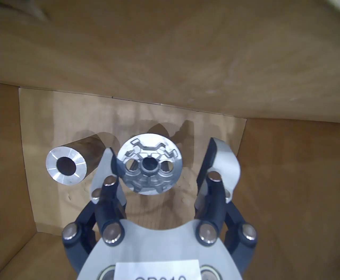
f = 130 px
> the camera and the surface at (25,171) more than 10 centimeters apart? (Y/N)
Y
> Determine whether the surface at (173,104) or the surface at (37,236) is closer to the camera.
surface at (173,104)
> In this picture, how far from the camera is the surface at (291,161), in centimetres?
10.5
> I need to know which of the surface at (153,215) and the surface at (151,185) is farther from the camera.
surface at (153,215)
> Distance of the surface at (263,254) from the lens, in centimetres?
11.7
